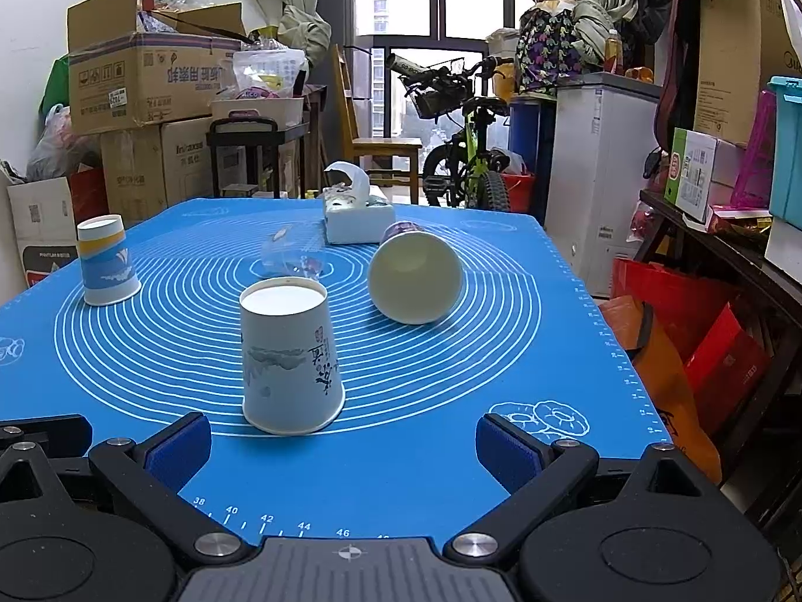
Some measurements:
With the gripper camera view in mind, would the white paper cup located at (293, 391) be narrower than 1 inch?
Answer: no
Looking through the camera, how would the white paper cup located at (293, 391) have to move, left/right, up/down and forward/back, to end up at the tissue box located at (349, 224)? Answer in inches.
Answer: right: 1.2, up: 6.3, forward: 11.9
